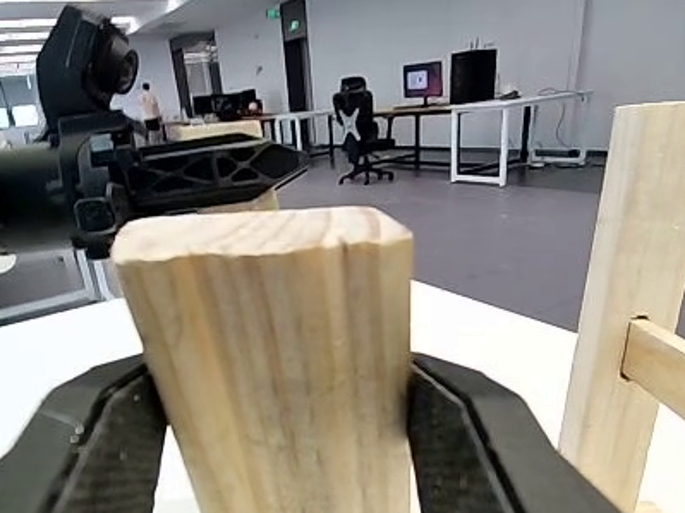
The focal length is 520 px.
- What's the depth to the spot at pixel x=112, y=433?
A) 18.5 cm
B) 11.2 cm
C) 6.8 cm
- C) 6.8 cm
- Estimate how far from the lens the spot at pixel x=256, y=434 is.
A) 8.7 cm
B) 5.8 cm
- A) 8.7 cm
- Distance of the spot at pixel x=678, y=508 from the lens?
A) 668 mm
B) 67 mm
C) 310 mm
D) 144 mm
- C) 310 mm
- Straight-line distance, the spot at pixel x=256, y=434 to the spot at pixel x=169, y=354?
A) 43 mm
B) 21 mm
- B) 21 mm
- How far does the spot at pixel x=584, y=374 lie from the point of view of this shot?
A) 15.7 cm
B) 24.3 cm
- B) 24.3 cm
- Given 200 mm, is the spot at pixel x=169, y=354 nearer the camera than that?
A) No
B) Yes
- B) Yes
